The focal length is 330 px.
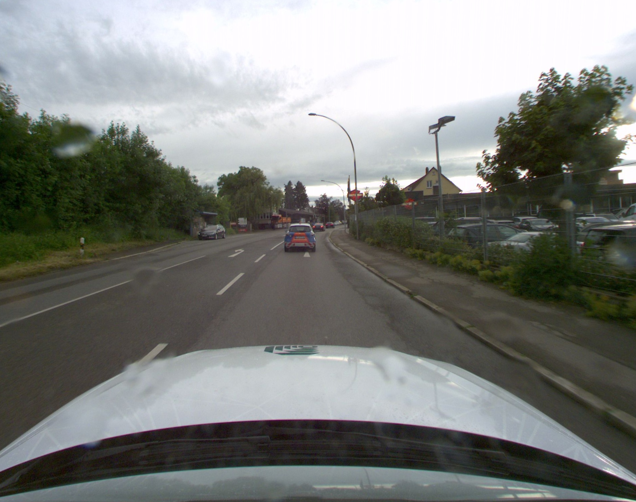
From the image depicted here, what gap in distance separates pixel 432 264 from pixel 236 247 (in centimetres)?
1319

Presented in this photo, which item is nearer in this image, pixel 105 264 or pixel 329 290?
pixel 329 290

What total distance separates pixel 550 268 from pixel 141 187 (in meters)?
24.4

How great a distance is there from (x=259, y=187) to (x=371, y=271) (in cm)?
5997

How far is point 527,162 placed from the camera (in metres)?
9.30

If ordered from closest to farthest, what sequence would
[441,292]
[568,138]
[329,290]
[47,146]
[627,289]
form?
1. [627,289]
2. [441,292]
3. [329,290]
4. [568,138]
5. [47,146]

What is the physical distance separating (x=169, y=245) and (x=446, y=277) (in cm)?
2011

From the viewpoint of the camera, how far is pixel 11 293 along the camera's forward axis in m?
7.04

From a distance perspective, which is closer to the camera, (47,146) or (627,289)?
(627,289)

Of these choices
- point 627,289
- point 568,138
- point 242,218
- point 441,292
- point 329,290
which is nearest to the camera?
point 627,289

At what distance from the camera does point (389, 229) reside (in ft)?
55.8

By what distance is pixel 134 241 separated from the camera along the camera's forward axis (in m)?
23.3

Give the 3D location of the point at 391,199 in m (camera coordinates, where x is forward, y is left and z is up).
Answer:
(27.04, -5.89, 4.21)

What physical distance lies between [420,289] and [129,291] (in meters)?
6.44

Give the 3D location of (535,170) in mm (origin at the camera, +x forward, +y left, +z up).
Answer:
(9168, -5750, 2167)

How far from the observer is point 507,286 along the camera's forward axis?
6.96m

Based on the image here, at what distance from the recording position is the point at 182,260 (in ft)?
43.7

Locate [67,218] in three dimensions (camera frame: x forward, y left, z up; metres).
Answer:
(15.98, 13.30, 1.67)

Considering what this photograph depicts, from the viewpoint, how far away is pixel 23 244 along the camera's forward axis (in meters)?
11.7

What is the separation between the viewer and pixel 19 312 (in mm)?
5563

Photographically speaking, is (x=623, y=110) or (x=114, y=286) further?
(x=623, y=110)

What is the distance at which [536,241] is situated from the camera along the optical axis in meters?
6.34

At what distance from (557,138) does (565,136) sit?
0.17 m
